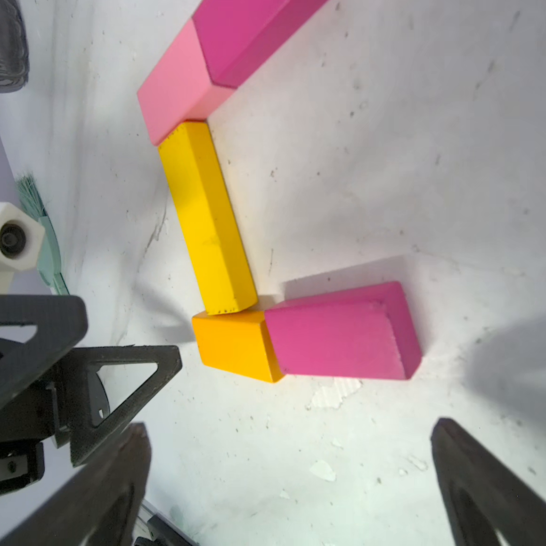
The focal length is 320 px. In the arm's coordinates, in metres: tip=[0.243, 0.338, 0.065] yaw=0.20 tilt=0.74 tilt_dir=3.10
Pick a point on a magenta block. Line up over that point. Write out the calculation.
Magenta block: at (345, 332)
Spot straight below the gripper: (351, 380)
Gap right in the picture ≈ -0.004 m
Gap up in the picture ≈ 0.017 m
Picture right, in the arm's axes = (cos(yaw), sin(yaw)) = (cos(0.20), sin(0.20)) = (0.980, 0.199)
Picture up, in the arm's axes = (-sin(yaw), cos(yaw)) = (-0.199, 0.980)
Move = gap right × picture right + gap up × picture up = -0.004 × (0.980, 0.199) + 0.017 × (-0.199, 0.980) = (-0.007, 0.016) m
New position = tip + move = (0.243, 0.338) + (-0.007, 0.016) = (0.236, 0.354) m
Distance to move = √((-0.007)² + 0.016²) = 0.017 m
Lined up to begin with (within 0.02 m)? 0.017 < 0.02, so yes
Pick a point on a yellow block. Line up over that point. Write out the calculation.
Yellow block: at (188, 148)
Spot straight below the gripper: (351, 380)
Gap right in the picture ≈ -0.093 m
Gap up in the picture ≈ 0.078 m
Picture right, in the arm's axes = (cos(yaw), sin(yaw)) = (cos(0.20), sin(0.20)) = (0.980, 0.199)
Picture up, in the arm's axes = (-sin(yaw), cos(yaw)) = (-0.199, 0.980)
Move = gap right × picture right + gap up × picture up = -0.093 × (0.980, 0.199) + 0.078 × (-0.199, 0.980) = (-0.107, 0.058) m
New position = tip + move = (0.243, 0.338) + (-0.107, 0.058) = (0.136, 0.396) m
Distance to move = √((-0.107)² + 0.058²) = 0.122 m
Lined up to begin with (within 0.02 m)? 0.122 ≥ 0.02, so no
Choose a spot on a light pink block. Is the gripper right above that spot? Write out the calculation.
Light pink block: at (178, 95)
Spot straight below the gripper: (351, 380)
Gap right in the picture ≈ -0.097 m
Gap up in the picture ≈ 0.100 m
Picture right, in the arm's axes = (cos(yaw), sin(yaw)) = (cos(0.20), sin(0.20)) = (0.980, 0.199)
Picture up, in the arm's axes = (-sin(yaw), cos(yaw)) = (-0.199, 0.980)
Move = gap right × picture right + gap up × picture up = -0.097 × (0.980, 0.199) + 0.100 × (-0.199, 0.980) = (-0.115, 0.079) m
New position = tip + move = (0.243, 0.338) + (-0.115, 0.079) = (0.128, 0.417) m
Distance to move = √((-0.115)² + 0.079²) = 0.140 m
Lined up (within 0.02 m)? 0.140 ≥ 0.02, so no
